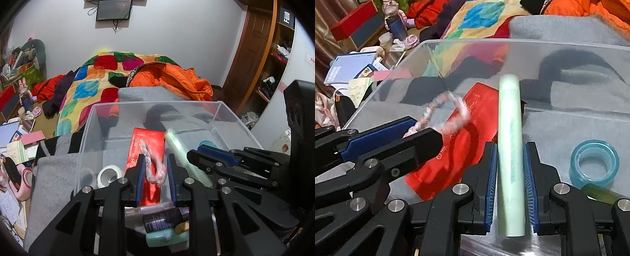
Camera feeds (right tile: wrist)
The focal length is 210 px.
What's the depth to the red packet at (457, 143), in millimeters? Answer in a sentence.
The red packet at (457, 143) appears at a camera distance of 189 mm.
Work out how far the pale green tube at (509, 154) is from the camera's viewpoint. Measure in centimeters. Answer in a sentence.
The pale green tube at (509, 154) has a depth from the camera of 11.1 cm.
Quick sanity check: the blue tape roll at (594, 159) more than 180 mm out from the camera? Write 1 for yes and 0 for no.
0
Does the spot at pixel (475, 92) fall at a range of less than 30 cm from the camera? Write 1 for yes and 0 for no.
1
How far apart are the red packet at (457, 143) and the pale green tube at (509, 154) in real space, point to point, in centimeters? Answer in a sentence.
Measured in 3D, the distance from the red packet at (457, 143) to the pale green tube at (509, 154) is 8.5 cm.
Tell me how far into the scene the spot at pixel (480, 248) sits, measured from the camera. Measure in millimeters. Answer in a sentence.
From the lens, the spot at pixel (480, 248) is about 78 mm away.
